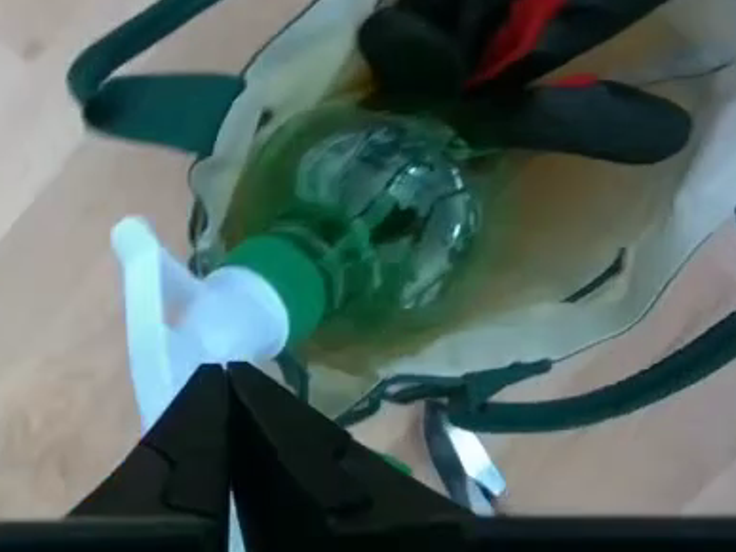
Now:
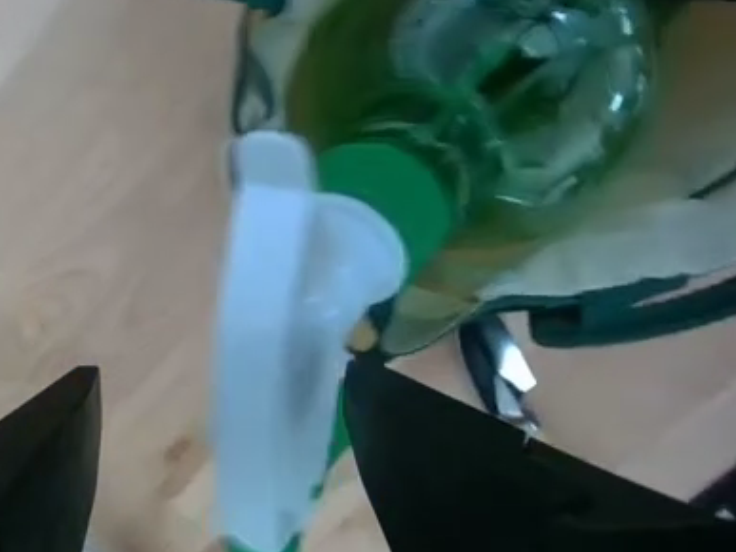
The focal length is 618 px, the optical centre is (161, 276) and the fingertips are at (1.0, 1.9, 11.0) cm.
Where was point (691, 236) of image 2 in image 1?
[557, 330]
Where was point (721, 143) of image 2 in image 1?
[585, 259]
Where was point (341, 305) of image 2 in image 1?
[230, 346]
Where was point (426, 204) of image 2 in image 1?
[307, 283]
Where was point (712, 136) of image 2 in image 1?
[577, 253]
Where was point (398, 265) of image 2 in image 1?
[282, 320]
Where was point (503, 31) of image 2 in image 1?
[372, 177]
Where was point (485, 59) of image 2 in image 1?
[361, 195]
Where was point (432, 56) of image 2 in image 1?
[321, 192]
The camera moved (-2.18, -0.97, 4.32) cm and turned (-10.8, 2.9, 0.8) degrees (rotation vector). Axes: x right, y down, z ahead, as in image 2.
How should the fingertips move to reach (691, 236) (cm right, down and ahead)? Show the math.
Match in image 1: (557, 330)
Lens distortion: small
Without the rotation = (557, 330) rotated by (10.8, -2.9, -0.8) degrees = (515, 208)
Parallax in x = 515 - 691 = -176 px
Pixels from centre = 515 - 161 = 354 px
Depth = (focal length · move right - pixels from centre · move ahead) / parallax = (618 · (-2.18) - 354 · 4.32) / (-176) = (-1347.24 - 1529.28) / (-176) = -2876.52 / (-176) = 16.3 cm
Right of the camera ≈ 14.2 cm
Down from the camera ≈ -1.1 cm
From the fingertips = (right, down, depth) - fingertips = (14.2, -1.1, 16.3) - (1.0, 1.9, 11.0) = (13.2, -3.0, 5.3) cm
Is that point where the fingertips would close? no
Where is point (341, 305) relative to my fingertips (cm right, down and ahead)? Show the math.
Match in image 1: (230, 346)
Lens distortion: small
Without the rotation = (230, 346) rotated by (10.8, -2.9, -0.8) degrees = (198, 228)
Parallax in x = 198 - 341 = -143 px
Pixels from centre = 198 - 161 = 37 px
Depth = (focal length · move right - pixels from centre · move ahead) / parallax = (618 · (-2.18) - 37 · 4.32) / (-143) = (-1347.24 - 159.84) / (-143) = -1507.08 / (-143) = 10.5 cm
Right of the camera = (x - centre x) · depth / focal length = (341 - 161) · 10.5 / 618 = 3.1 cm
Down from the camera = (y - centre y) · depth / focal length = (305 - 276) · 10.5 / 618 = 0.5 cm
From the fingertips = (right, down, depth) - fingertips = (3.1, 0.5, 10.5) - (1.0, 1.9, 11.0) = (2.1, -1.4, -0.5) cm
Is that point where the fingertips would close? maybe
